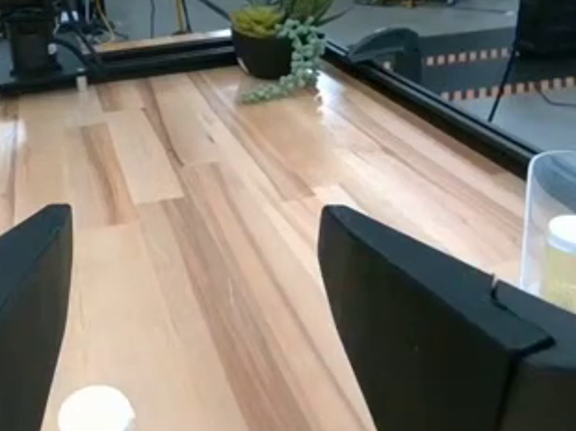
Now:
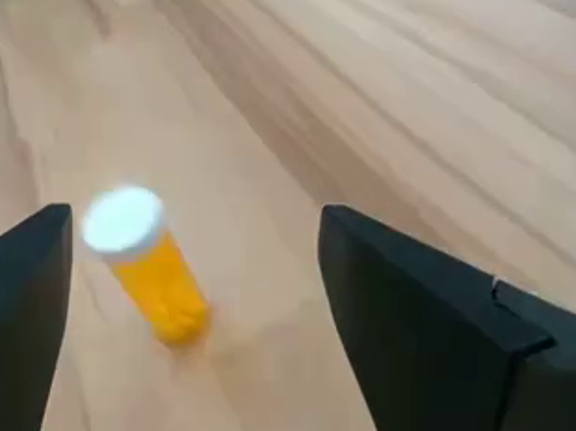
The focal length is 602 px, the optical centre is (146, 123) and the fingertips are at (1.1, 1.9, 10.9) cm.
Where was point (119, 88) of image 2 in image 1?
[110, 273]
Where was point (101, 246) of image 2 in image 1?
out of view
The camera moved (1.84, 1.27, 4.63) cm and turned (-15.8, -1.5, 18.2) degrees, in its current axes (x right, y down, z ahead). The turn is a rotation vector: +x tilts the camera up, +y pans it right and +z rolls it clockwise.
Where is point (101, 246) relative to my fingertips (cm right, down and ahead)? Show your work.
Match in image 1: out of view, so can't triangulate
Depth ≈ 18.4 cm
Right of the camera = (x - centre x) * depth / focal length = (101 - 146) * 18.4 / 602 = -1.4 cm
Down from the camera = (y - centre y) * depth / focal length = (246 - 123) * 18.4 / 602 = 3.8 cm
From the fingertips = (right, down, depth) - fingertips = (-1.4, 3.8, 18.4) - (1.1, 1.9, 10.9) = (-2.5, 1.9, 7.5) cm
Between the fingers? no
